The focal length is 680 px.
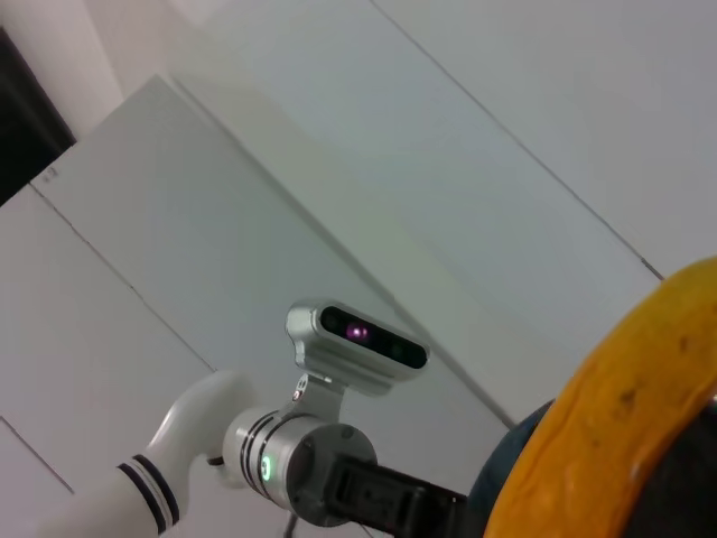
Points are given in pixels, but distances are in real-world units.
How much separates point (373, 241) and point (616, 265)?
1.561 ft

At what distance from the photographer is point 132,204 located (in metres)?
1.25

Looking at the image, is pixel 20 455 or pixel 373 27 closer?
pixel 373 27

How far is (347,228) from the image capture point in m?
1.10

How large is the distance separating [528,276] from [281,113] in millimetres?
416

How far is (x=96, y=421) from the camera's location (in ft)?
4.04

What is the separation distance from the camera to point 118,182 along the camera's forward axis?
1.25 meters

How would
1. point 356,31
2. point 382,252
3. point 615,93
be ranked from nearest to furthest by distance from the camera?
point 615,93 → point 356,31 → point 382,252

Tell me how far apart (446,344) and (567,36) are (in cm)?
77.6

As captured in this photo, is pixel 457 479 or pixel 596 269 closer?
pixel 596 269

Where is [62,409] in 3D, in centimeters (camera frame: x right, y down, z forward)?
(-54.6, 24.9, 122.8)

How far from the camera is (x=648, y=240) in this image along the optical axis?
1.942ft

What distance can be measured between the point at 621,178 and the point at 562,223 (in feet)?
0.36

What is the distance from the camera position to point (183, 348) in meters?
1.24

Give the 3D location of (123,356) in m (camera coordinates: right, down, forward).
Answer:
(-0.440, 0.156, 1.239)

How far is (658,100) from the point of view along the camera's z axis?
1.550ft

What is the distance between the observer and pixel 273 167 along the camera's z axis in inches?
45.23

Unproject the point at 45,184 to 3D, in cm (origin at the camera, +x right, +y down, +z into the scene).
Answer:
(-58.7, -15.8, 125.2)

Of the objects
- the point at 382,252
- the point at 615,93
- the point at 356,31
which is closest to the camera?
the point at 615,93

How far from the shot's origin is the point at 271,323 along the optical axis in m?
1.26

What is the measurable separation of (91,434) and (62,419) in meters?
0.06

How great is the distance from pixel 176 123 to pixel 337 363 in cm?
100.0

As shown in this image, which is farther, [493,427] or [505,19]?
[493,427]
